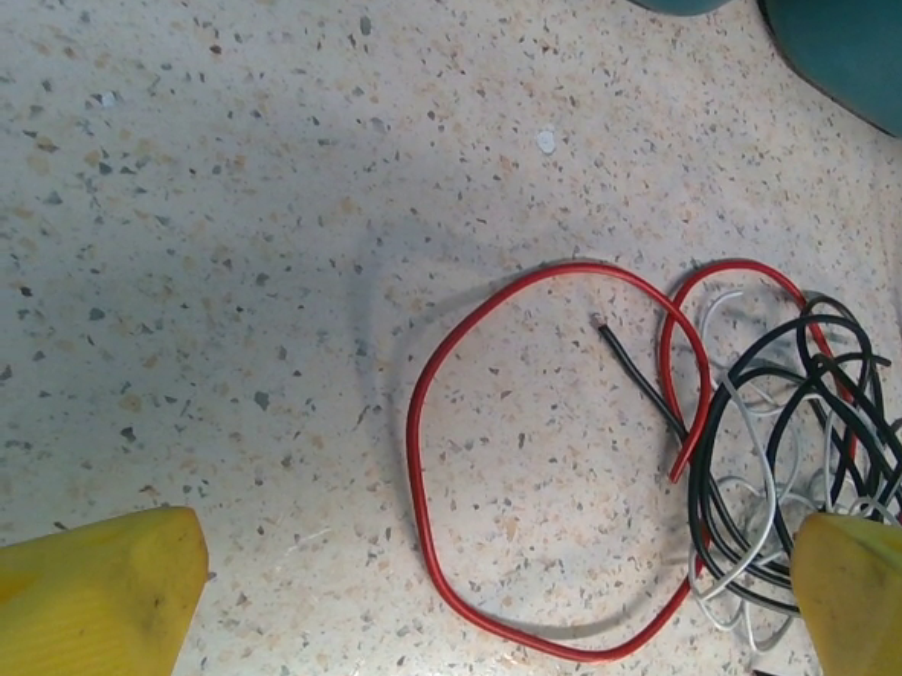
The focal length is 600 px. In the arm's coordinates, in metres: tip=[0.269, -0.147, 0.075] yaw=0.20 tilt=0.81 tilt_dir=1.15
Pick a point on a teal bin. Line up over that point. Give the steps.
Teal bin: at (879, 32)
Spot straight below the gripper: (361, 497)
Offset right in the image ≈ 0.180 m
Offset up in the image ≈ 0.164 m
Image right, in the arm's axes = (cos(yaw), sin(yaw)) = (cos(0.20), sin(0.20)) = (0.980, 0.199)
Image up, in the arm's axes = (-sin(yaw), cos(yaw)) = (-0.199, 0.980)
Move = offset right * image right + offset up * image up = 0.180 * (0.980, 0.199) + 0.164 * (-0.199, 0.980) = (0.144, 0.197) m
Target = tip + move = (0.269, -0.147) + (0.144, 0.197) = (0.413, 0.050) m
Length of the move = sqrt(0.144^2 + 0.197^2) = 0.244 m
Already lined up (within 0.02 m)? 0.244 >= 0.02, so no
